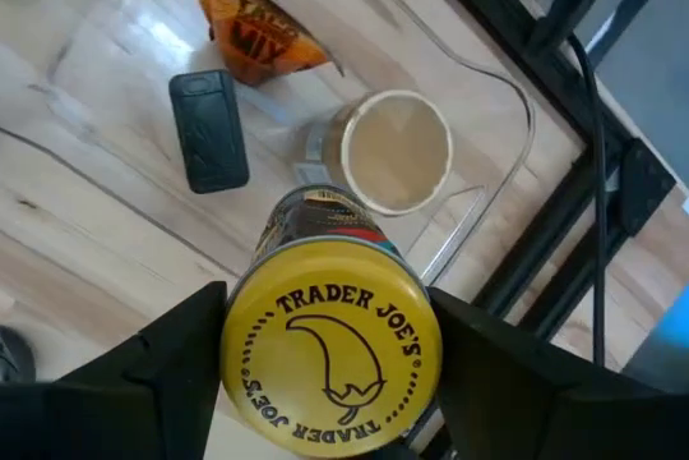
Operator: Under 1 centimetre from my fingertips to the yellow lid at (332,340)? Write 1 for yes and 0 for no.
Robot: 0
